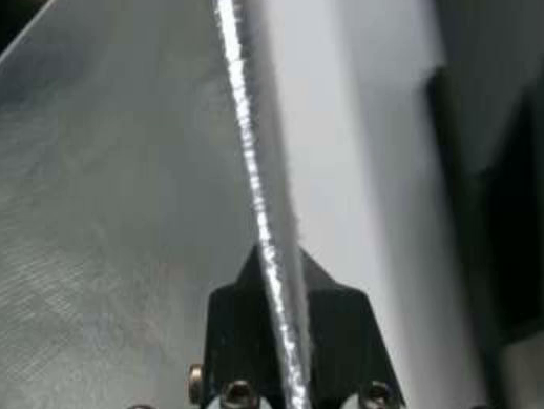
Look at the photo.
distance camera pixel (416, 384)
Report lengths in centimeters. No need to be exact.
93
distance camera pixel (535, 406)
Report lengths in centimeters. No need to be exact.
103
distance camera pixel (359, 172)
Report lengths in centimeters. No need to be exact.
99
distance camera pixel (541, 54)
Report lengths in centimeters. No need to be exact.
112
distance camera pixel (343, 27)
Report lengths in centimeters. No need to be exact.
104
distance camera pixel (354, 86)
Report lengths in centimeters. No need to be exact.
102
